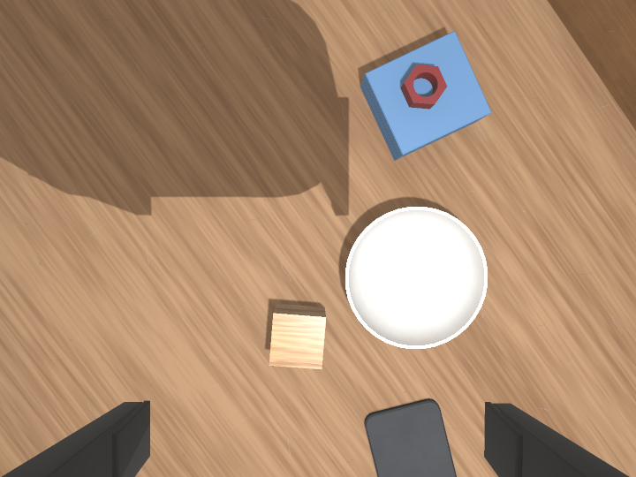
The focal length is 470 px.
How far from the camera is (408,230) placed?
455 millimetres

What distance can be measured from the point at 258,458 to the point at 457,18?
1.567ft

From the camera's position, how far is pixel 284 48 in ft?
1.498

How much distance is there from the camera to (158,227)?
1.516ft

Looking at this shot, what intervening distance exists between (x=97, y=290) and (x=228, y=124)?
208 mm

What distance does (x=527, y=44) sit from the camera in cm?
45.9

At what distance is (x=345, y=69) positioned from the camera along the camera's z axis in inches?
18.04

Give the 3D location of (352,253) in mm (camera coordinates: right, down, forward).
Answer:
(31, 14, 423)

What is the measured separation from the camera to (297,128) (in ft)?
1.509

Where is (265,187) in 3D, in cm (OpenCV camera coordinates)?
(-5.2, -5.0, 46.2)

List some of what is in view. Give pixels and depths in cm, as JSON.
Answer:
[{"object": "box", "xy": [419, 122], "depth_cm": 41.8}, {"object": "bowl", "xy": [416, 277], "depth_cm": 46.3}, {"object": "block", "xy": [298, 336], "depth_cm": 42.0}, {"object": "nut", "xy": [428, 75], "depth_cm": 40.5}]

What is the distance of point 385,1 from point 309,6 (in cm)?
7.4

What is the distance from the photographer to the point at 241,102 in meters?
0.458

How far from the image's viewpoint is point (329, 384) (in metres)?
0.471

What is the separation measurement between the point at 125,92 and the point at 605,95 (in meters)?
0.470

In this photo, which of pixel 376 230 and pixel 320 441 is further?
pixel 320 441

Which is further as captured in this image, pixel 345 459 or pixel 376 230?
pixel 345 459
